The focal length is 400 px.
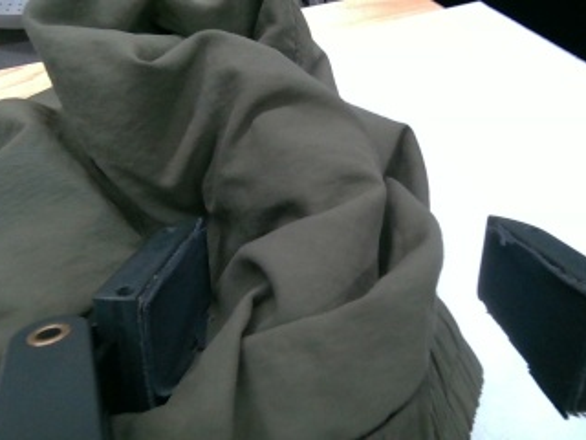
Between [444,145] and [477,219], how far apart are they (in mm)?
64

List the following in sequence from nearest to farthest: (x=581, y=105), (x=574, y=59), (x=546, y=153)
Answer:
(x=546, y=153)
(x=581, y=105)
(x=574, y=59)

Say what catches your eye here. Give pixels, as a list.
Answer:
- cloth (282,228)

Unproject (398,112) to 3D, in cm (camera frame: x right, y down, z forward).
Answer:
(7.7, -7.8, 28.8)

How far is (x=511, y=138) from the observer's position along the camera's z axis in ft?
0.908

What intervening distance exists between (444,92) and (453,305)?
0.186 m

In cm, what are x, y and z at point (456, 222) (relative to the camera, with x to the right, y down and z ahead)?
(9.4, 0.2, 22.6)

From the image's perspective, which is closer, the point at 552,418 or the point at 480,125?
the point at 552,418

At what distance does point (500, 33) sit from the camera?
0.376 meters

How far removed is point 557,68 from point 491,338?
0.934 feet

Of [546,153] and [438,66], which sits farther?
[438,66]

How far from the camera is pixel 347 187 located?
9.0cm

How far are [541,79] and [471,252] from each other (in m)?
0.211

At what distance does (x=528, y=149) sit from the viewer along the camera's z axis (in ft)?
0.886

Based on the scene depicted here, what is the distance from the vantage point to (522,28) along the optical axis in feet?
1.270

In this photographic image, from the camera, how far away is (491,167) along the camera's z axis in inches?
10.07

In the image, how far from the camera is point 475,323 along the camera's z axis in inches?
7.35

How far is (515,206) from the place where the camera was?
23.6cm
